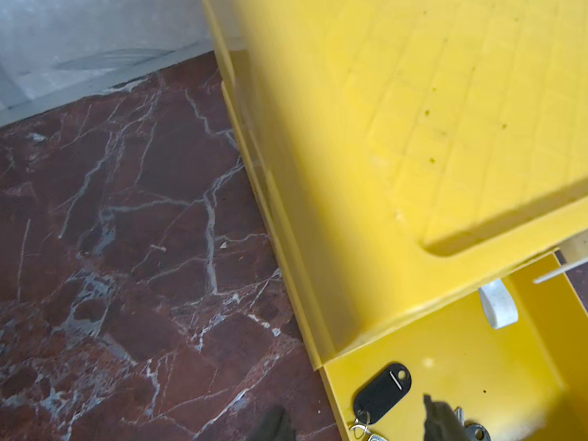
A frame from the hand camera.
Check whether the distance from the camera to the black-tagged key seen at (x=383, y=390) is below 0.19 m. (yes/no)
No
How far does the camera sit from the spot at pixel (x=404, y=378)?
The spot at pixel (x=404, y=378) lies at roughly 0.262 m from the camera.
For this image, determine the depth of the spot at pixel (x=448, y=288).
The range from the camera to the spot at pixel (x=448, y=288) is 0.064 m.
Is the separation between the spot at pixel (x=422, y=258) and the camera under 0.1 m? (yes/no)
Yes
